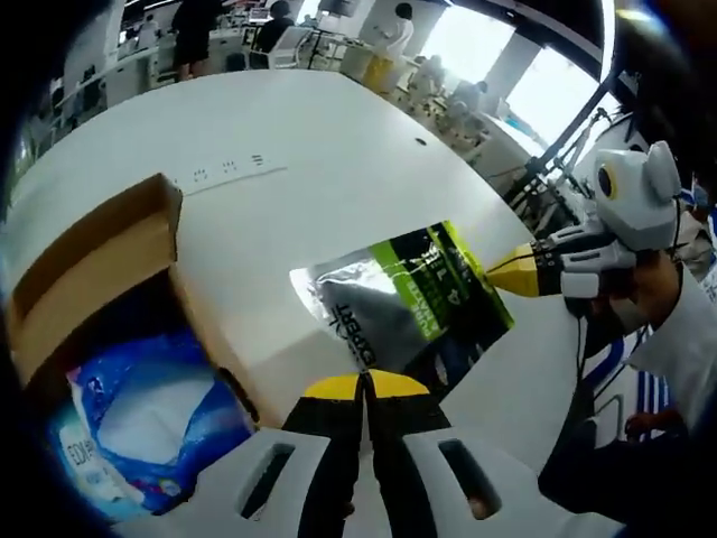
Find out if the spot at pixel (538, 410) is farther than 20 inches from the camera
no
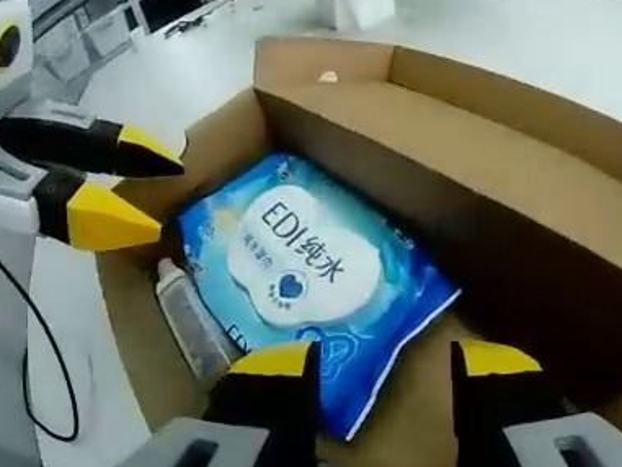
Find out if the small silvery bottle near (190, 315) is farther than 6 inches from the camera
yes
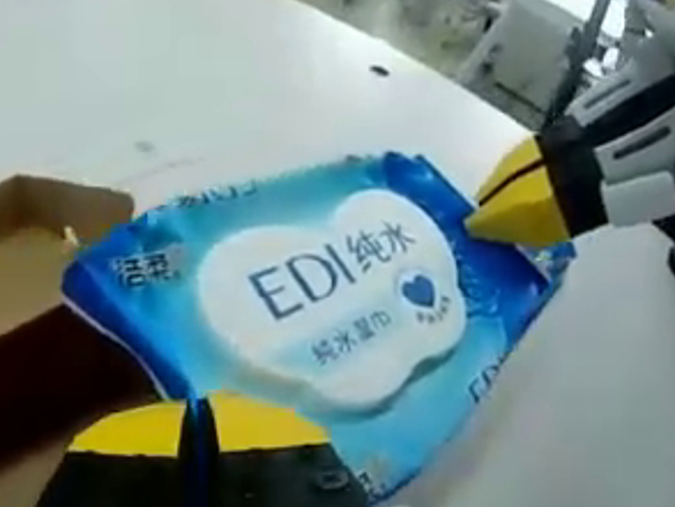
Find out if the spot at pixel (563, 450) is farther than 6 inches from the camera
yes
